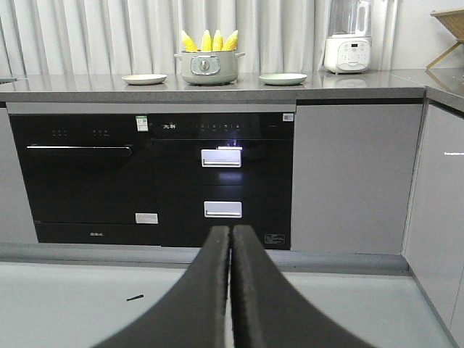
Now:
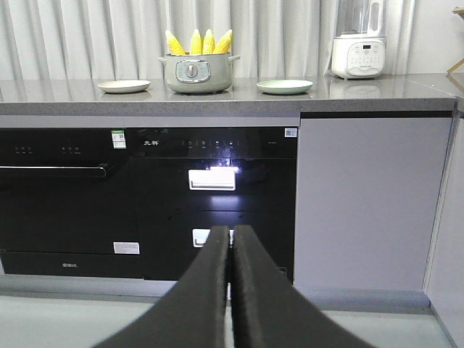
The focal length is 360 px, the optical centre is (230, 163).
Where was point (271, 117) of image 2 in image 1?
[272, 103]
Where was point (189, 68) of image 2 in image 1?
[202, 63]
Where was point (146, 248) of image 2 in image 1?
[163, 219]
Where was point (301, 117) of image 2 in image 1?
[297, 103]
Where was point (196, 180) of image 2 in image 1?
[208, 158]
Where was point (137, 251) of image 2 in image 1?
[156, 221]
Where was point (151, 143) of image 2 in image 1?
[169, 126]
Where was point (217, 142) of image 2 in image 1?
[225, 125]
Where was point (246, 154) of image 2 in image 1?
[250, 135]
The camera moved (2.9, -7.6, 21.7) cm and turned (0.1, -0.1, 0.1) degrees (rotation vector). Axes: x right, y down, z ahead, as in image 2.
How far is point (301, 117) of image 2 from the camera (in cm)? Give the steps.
In image 1: (297, 103)
Lens distortion: small
Corrected for the turn = (297, 103) rotated by (-0.1, 0.1, -0.1) degrees = (298, 104)
Disparity in y = 104 - 117 = -13 px
Pixels from centre = 104 - 163 = -59 px
Depth = (focal length * move down - pixels from centre * move ahead) / disparity = (360 * (-7.6) - (-59) * 21.7) / (-13) = (-2736 - (-1280.3)) / (-13) = -1455.7 / (-13) = 112.0 cm
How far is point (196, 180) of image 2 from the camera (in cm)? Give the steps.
In image 1: (208, 158)
Lens distortion: small
Corrected for the turn = (208, 158) rotated by (-0.1, 0.1, -0.1) degrees = (209, 159)
Disparity in y = 159 - 180 = -21 px
Pixels from centre = 159 - 163 = -4 px
Depth = (focal length * move down - pixels from centre * move ahead) / disparity = (360 * (-7.6) - (-4) * 21.7) / (-21) = (-2736 - (-86.8)) / (-21) = -2649.2 / (-21) = 126.2 cm
